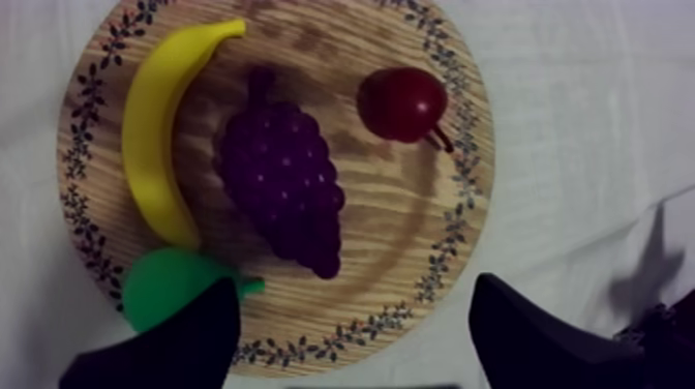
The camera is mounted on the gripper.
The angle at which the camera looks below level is 75°.
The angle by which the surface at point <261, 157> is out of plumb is 74°.
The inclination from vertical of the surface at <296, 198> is 77°.
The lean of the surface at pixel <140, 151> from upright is 83°.
